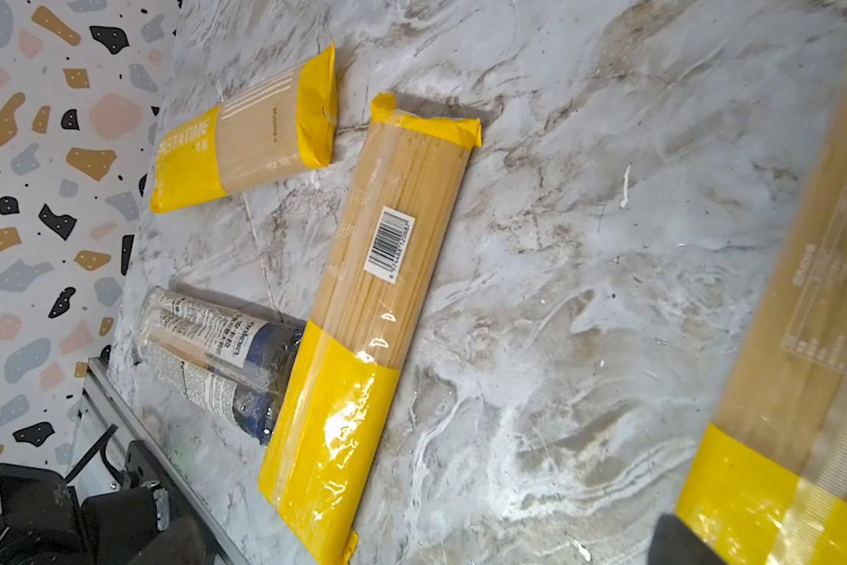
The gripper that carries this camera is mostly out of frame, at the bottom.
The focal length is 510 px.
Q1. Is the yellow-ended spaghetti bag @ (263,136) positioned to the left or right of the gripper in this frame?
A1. Left.

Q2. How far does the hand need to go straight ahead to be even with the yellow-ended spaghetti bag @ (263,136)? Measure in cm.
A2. Around 34.7 cm forward.

